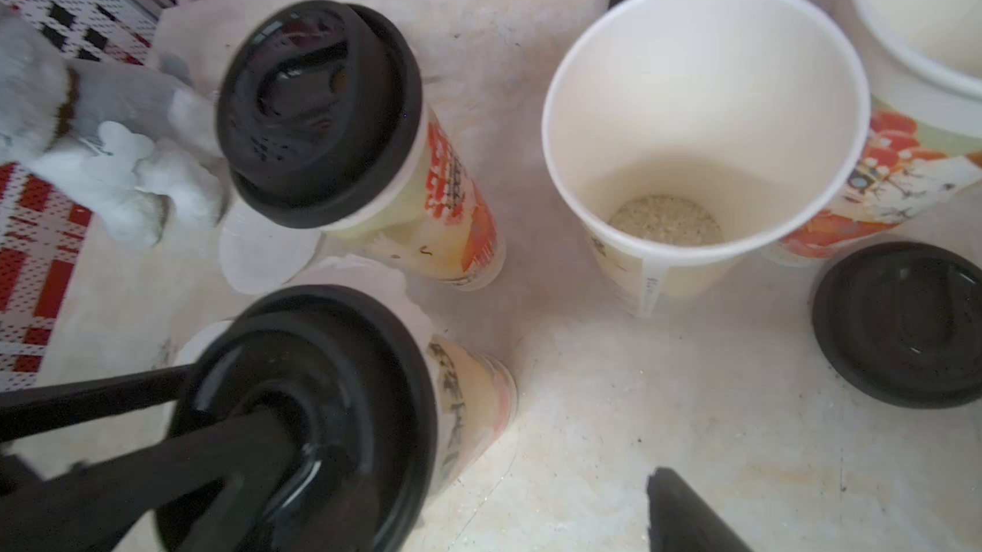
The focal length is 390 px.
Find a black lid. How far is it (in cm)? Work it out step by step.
Location: (916, 330)
Edge pixels: (914, 243), (914, 407)
Size in the image = 407 - 243 = 164 px
True size ≈ 8.7 cm
Distance from the camera = focal length × true size / size in the image = 390 × 8.7 / 164 = 20.7 cm
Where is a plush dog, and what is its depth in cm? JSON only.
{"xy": [109, 128], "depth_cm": 33.1}
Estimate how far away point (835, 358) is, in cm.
22.8
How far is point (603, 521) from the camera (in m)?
0.247
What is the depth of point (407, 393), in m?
0.115
